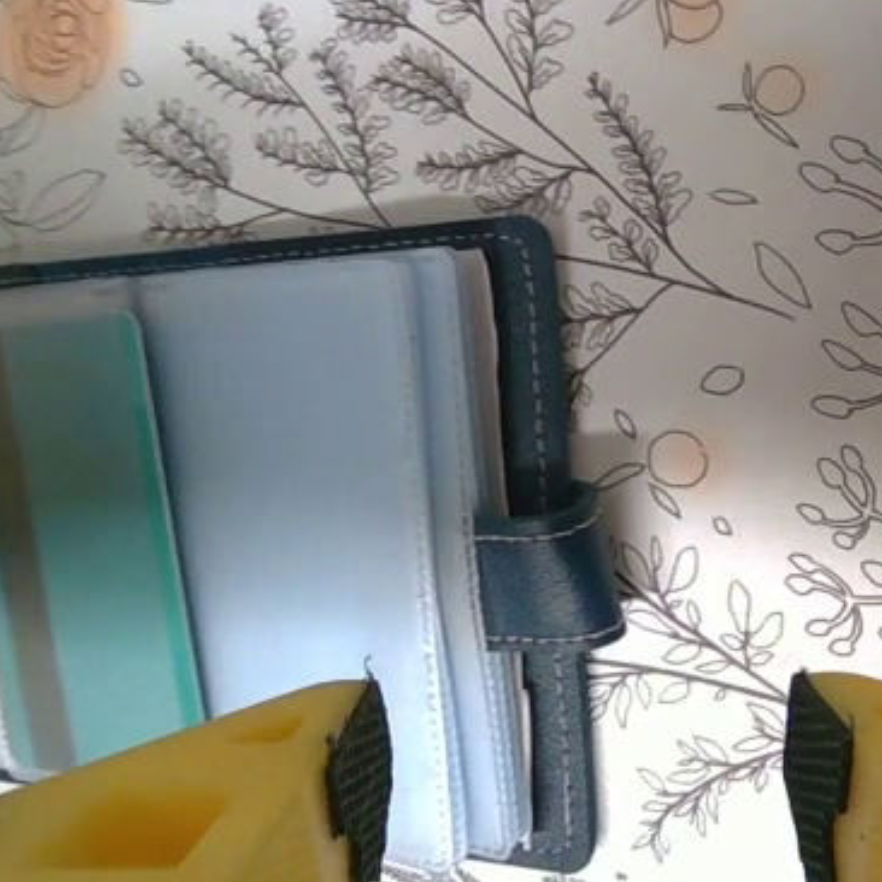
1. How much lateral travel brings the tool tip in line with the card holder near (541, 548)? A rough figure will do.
Left: 6 millimetres.
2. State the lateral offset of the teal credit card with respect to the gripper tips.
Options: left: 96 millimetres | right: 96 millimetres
left: 96 millimetres
